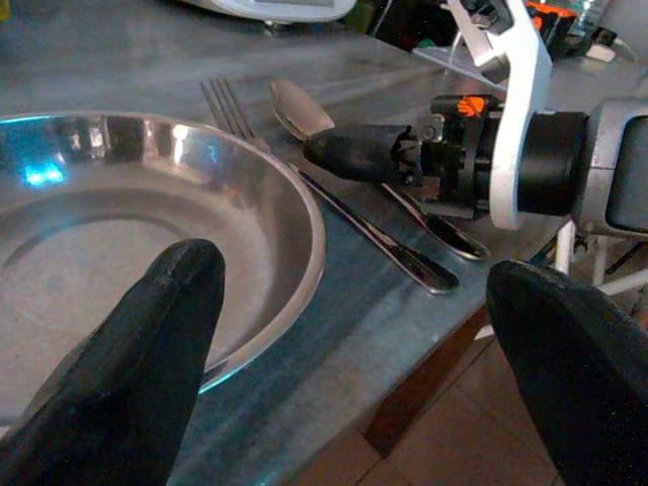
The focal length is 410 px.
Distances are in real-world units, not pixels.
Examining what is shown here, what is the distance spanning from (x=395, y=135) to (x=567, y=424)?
15.9 cm

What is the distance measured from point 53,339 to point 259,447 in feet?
0.254

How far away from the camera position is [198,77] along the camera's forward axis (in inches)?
13.06

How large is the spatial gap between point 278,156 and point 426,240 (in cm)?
10.5

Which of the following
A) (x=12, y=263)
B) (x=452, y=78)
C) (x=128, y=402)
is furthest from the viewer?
(x=452, y=78)

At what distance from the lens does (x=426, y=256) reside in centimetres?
21.3

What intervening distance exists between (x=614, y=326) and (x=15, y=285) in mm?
180

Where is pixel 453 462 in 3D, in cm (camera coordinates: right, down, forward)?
(26.9, 47.5, 88.1)

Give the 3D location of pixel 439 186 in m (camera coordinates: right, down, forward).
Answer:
(0.054, -0.026, 0.198)

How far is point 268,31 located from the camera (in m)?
0.479

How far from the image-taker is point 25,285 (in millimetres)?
149

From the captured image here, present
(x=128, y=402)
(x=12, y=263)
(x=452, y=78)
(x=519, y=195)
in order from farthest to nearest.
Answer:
1. (x=452, y=78)
2. (x=519, y=195)
3. (x=12, y=263)
4. (x=128, y=402)

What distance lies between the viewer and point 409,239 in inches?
8.67

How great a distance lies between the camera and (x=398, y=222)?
0.755ft

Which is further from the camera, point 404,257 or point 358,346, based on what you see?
point 404,257

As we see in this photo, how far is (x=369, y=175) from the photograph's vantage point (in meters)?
0.224

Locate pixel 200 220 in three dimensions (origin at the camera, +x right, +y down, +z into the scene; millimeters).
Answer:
(-59, -10, 190)

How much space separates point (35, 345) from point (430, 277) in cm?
15.9

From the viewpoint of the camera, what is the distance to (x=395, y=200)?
9.69 inches

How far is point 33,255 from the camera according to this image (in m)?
0.159

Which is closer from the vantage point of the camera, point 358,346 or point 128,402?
point 128,402

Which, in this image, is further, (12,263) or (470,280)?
(470,280)

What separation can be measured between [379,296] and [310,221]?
0.047 metres
